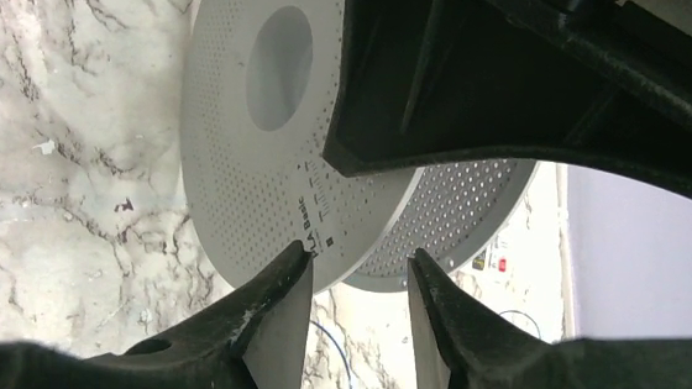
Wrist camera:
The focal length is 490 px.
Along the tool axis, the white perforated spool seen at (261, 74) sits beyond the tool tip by 106 mm.
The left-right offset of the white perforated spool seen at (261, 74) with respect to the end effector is 48 mm to the left.
